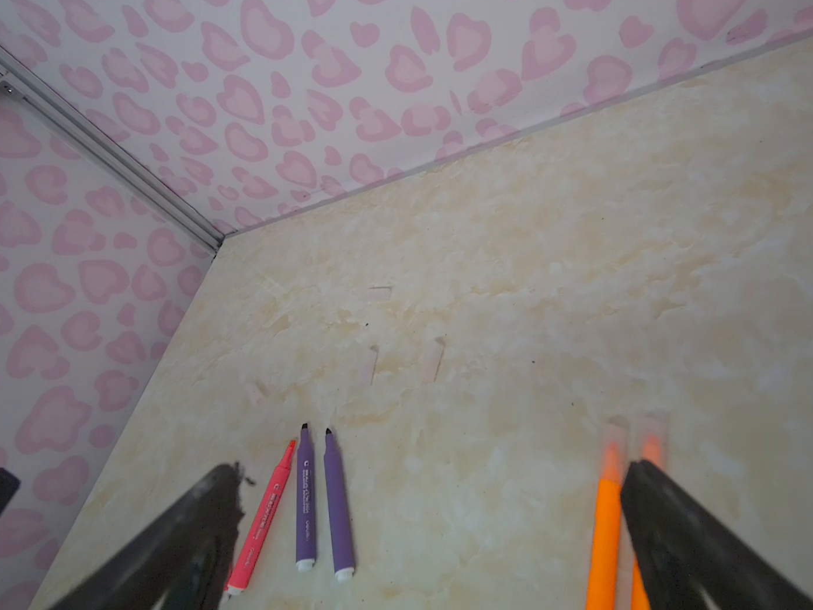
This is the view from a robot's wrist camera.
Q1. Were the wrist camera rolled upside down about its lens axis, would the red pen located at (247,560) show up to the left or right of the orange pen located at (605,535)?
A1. right

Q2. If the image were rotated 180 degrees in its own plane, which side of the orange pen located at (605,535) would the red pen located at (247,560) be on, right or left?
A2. right

